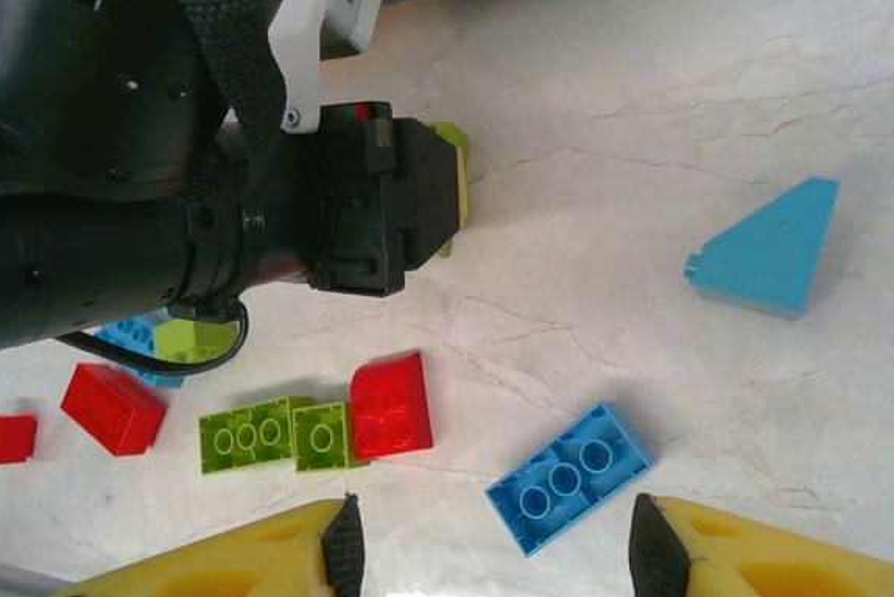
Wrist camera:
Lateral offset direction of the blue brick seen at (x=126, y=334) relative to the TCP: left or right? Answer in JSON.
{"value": "left"}

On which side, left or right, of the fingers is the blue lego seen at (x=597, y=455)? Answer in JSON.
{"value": "right"}

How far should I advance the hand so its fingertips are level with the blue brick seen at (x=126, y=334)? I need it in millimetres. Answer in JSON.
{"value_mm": 252}

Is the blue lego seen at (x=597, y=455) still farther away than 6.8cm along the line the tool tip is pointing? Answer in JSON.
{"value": true}

